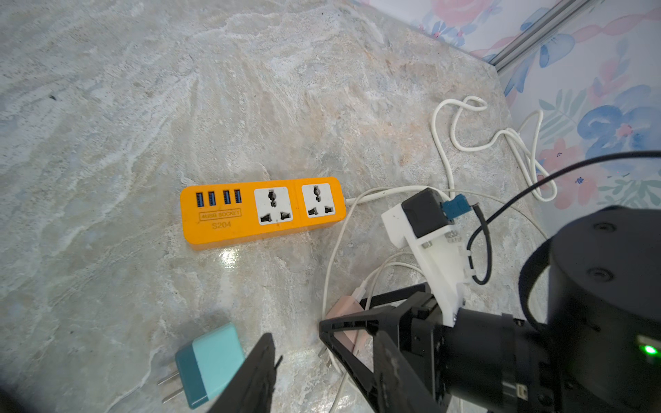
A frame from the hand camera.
Do you know how wide the orange power strip is?
A) 5.1 cm B) 3.5 cm
Answer: A
I want to know how far the marble is from the camera.
A) 23.7 cm B) 14.6 cm C) 38.5 cm
Answer: A
Longest side of the orange power strip — how long?
A) 28.3 cm B) 15.7 cm
Answer: B
What's the camera's distance to the orange power strip?
A) 20.9 cm B) 44.3 cm
Answer: A
